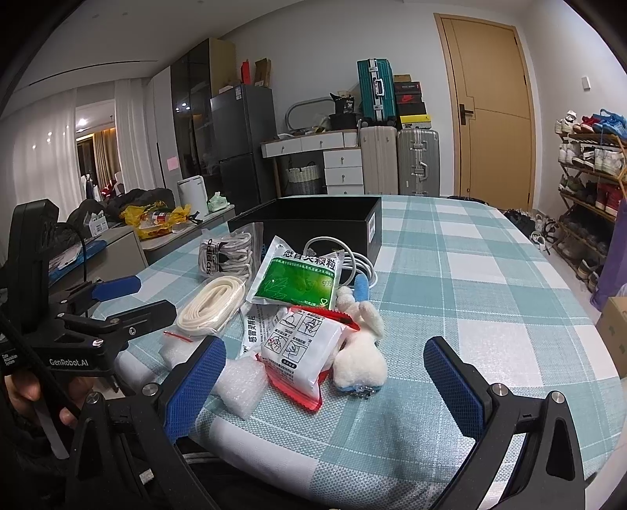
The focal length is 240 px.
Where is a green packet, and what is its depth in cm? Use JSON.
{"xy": [288, 277], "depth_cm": 21.0}
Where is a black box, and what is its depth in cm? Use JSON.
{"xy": [364, 224], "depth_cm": 22.8}
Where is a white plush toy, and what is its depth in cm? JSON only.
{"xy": [360, 367], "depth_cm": 14.2}
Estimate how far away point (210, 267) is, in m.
0.282
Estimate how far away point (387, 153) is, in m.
1.750
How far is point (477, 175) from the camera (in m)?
1.909
